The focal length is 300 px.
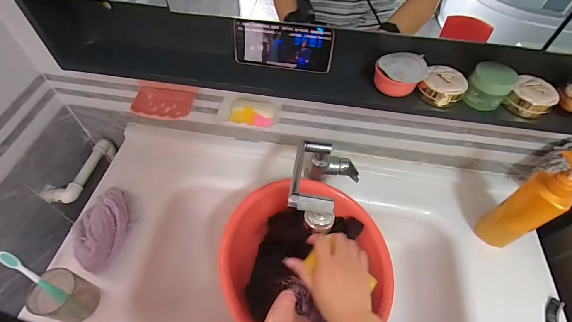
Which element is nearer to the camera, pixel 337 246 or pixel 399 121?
pixel 337 246

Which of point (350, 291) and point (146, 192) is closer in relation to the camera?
point (350, 291)

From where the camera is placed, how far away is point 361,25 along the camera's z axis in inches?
33.78

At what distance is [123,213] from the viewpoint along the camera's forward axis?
2.186 ft

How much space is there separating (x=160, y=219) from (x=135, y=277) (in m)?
0.128

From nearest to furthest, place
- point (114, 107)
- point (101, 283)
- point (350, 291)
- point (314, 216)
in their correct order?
point (350, 291), point (314, 216), point (101, 283), point (114, 107)

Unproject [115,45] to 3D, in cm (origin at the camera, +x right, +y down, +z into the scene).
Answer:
(-35.3, -24.0, 62.7)

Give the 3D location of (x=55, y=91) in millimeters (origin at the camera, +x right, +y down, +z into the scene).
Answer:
(-618, -187, 811)

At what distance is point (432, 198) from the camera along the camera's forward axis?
771mm

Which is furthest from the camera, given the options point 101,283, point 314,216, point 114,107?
point 114,107

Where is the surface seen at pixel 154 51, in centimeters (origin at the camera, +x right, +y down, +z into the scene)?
(-29.3, -24.4, 67.6)

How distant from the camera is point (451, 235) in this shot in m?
0.709

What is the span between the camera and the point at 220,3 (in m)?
2.068

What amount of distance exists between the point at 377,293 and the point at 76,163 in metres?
0.928

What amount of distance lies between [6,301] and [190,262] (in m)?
0.484

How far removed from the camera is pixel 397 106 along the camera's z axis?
0.534 m

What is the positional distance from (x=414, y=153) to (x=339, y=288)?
0.457 metres

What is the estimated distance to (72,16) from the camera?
54.5 cm

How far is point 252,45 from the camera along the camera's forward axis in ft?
1.730

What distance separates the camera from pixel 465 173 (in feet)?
2.451

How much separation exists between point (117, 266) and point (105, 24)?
0.492 metres

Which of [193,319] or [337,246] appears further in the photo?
[193,319]

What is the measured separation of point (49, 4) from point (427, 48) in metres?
0.631
